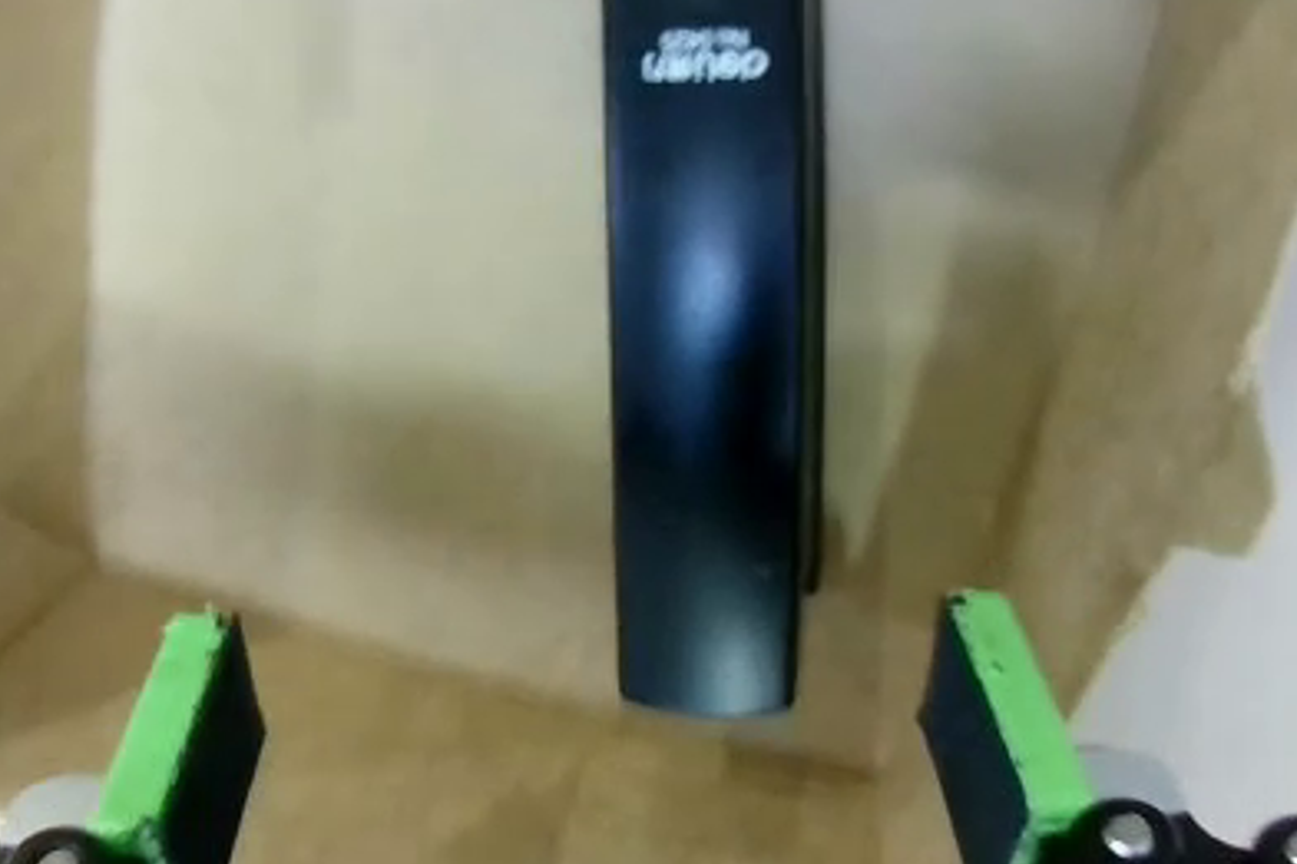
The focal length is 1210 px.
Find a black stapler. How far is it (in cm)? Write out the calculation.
Position in the image: (713, 362)
Edge pixels: (610, 329), (822, 326)
Apparent span = sqrt((822 - 610)^2 + (329 - 326)^2) = 212 px
True span ≈ 3.1 cm
Distance from the camera = focal length * true span / apparent span = 1210 * 3.1 / 212 = 17.7 cm
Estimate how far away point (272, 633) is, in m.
0.25
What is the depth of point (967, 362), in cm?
19.9
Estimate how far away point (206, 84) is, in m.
0.21
